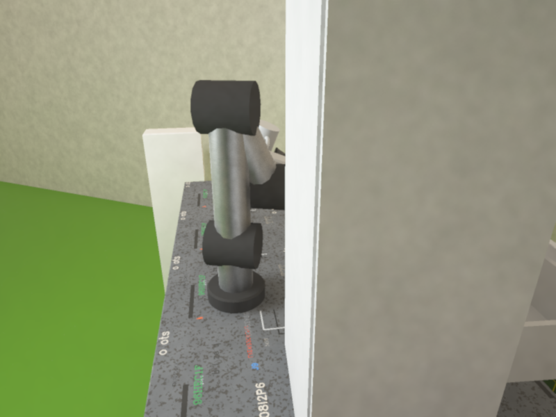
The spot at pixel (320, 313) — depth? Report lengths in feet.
About 1.3 feet
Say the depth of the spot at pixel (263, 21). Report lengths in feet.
About 8.4 feet
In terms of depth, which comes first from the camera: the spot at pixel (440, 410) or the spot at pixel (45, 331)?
The spot at pixel (440, 410)
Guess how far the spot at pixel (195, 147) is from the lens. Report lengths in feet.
About 5.2 feet
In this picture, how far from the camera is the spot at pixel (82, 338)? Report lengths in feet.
About 6.6 feet
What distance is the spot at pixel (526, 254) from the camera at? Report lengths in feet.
About 1.3 feet
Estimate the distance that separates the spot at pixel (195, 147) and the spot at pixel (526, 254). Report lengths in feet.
About 4.5 feet
